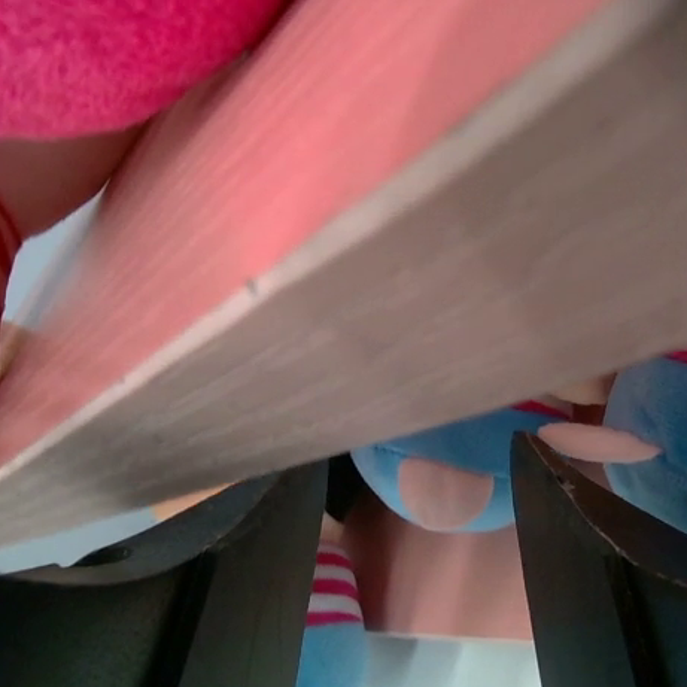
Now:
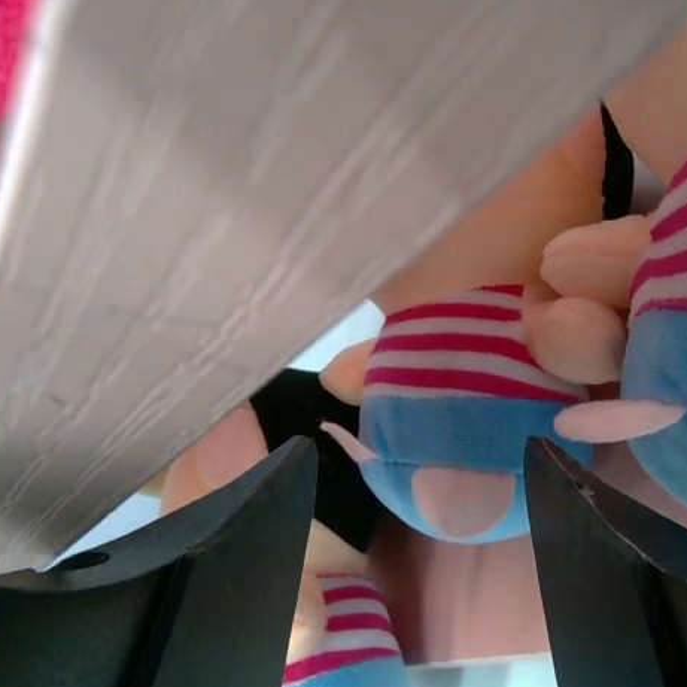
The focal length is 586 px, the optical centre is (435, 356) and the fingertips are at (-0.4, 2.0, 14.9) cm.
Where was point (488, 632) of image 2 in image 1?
[443, 613]
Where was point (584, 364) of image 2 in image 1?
[576, 384]
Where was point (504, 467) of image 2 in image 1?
[485, 470]
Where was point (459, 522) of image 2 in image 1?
[436, 513]
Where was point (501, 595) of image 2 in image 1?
[460, 583]
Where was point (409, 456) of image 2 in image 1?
[398, 446]
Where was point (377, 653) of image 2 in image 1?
[341, 617]
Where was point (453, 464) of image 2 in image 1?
[439, 460]
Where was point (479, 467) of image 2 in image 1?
[462, 466]
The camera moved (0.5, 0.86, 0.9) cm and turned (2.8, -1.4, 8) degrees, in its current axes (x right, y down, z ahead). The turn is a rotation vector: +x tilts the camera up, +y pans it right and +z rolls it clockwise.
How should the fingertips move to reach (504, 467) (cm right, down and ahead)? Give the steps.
In image 1: (485, 470)
Lens distortion: small
With the camera's turn undone = (485, 470) rotated by (-2.8, 1.4, -8) degrees = (518, 491)
Disparity in y = 491 − 467 = 24 px
Pixels from centre = 491 − 356 = 135 px
Depth = (focal length × move down − pixels from centre × move ahead) ÷ disparity = (586 × 0.86 − 135 × 0.9) ÷ 24 = (503.96 − 121.5) ÷ 24 = 382.46 ÷ 24 = 15.9 cm
Right of the camera = (x − centre x) × depth ÷ focal length = (504 − 435) × 15.9 ÷ 586 = 1.9 cm
Down from the camera = (y − centre y) × depth ÷ focal length = (467 − 356) × 15.9 ÷ 586 = 3.0 cm
Offset = (right, down, depth) − fingertips = (1.9, 3.0, 15.9) − (-0.4, 2.0, 14.9) = (2.3, 1.0, 1.0) cm
Between the fingers? maybe
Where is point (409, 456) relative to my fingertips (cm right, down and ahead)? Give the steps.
In image 1: (398, 446)
Lens distortion: small
With the camera's turn undone = (398, 446) rotated by (-2.8, 1.4, -8) degrees = (427, 479)
Disparity in y = 479 − 456 = 23 px
Pixels from centre = 479 − 356 = 123 px
Depth = (focal length × move down − pixels from centre × move ahead) ÷ disparity = (586 × 0.86 − 123 × 0.9) ÷ 23 = (503.96 − 110.7) ÷ 23 = 393.26 ÷ 23 = 17.1 cm
Right of the camera = (x − centre x) × depth ÷ focal length = (409 − 435) × 17.1 ÷ 586 = -0.8 cm
Down from the camera = (y − centre y) × depth ÷ focal length = (456 − 356) × 17.1 ÷ 586 = 2.9 cm
Offset = (right, down, depth) − fingertips = (-0.8, 2.9, 17.1) − (-0.4, 2.0, 14.9) = (-0.4, 0.9, 2.2) cm
Between the fingers? no
